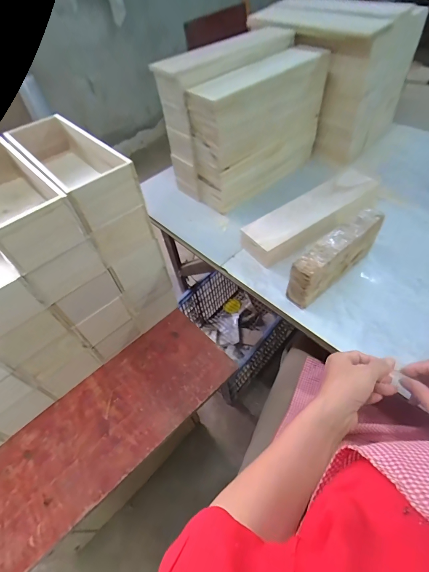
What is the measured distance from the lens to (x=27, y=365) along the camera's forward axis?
0.62m

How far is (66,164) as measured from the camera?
0.72 meters

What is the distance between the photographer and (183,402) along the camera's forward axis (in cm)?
70.7

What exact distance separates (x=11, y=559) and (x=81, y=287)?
50.9cm

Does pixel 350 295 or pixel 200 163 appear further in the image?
pixel 200 163

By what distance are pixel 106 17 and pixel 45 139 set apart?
173.0 centimetres

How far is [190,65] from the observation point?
92.4 centimetres

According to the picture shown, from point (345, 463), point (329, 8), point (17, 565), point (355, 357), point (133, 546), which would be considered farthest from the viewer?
point (133, 546)

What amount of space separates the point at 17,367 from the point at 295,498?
57.1 cm

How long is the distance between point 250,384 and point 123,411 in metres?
0.57

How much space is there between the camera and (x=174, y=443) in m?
1.03

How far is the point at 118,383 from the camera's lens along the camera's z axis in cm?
76.5

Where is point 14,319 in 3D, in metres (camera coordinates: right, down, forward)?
(-0.360, 0.059, 0.541)

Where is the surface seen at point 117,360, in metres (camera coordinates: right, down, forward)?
(-0.257, 0.198, 0.799)

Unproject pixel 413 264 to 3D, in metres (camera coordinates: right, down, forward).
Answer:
(0.392, -0.042, 0.581)

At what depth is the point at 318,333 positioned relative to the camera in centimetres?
52.3

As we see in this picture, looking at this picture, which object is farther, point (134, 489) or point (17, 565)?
point (134, 489)

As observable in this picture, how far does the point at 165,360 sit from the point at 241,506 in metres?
0.51

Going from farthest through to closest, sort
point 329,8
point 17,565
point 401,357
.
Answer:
point 329,8
point 17,565
point 401,357

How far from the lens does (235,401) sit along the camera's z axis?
1.12 m

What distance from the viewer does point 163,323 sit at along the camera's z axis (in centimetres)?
84.8

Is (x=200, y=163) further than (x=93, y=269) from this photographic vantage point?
Yes

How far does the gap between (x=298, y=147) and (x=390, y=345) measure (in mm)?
541
